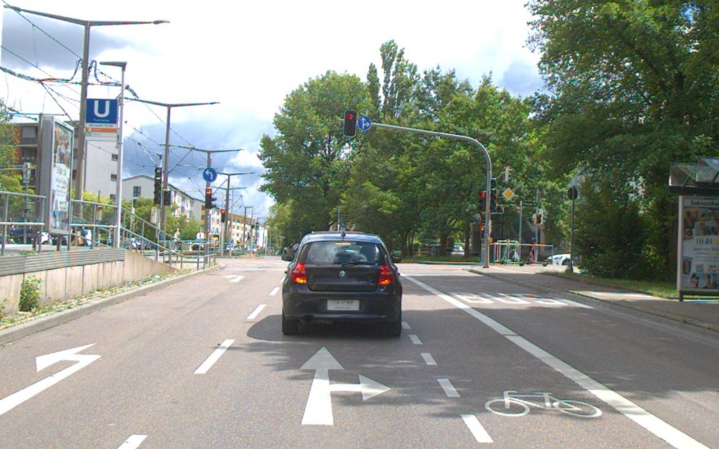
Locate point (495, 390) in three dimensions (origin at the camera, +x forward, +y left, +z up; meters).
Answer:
(9.33, -1.30, -1.52)

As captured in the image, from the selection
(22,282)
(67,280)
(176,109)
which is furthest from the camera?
(176,109)

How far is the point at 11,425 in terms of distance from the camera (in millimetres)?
7444

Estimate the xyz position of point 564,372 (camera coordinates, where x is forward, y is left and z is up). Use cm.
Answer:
(1069, -226, -155)

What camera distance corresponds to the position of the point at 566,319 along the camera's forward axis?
1714 cm

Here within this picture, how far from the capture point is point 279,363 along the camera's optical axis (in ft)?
36.3

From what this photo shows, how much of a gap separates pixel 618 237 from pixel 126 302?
1853 centimetres

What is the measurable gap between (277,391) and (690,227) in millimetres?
14571

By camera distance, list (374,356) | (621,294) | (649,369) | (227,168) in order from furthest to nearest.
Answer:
(227,168)
(621,294)
(374,356)
(649,369)

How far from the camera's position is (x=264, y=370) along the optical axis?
10.6 meters

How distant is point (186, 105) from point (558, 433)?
5977 cm

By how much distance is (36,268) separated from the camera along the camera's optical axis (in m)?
15.3

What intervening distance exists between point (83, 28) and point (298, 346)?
32008 millimetres

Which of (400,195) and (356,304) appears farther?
(400,195)

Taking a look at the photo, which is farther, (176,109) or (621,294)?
(176,109)

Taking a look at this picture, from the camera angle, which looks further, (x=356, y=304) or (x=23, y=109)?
(x=23, y=109)

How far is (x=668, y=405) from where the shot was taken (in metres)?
8.75

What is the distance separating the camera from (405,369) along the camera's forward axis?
35.3 ft

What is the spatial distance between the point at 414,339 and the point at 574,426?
19.3 ft

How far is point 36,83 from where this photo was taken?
131 ft

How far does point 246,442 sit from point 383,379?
10.4 ft

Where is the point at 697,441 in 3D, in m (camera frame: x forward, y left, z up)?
(7.27, -2.53, -1.55)

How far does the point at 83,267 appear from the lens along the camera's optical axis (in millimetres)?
18437
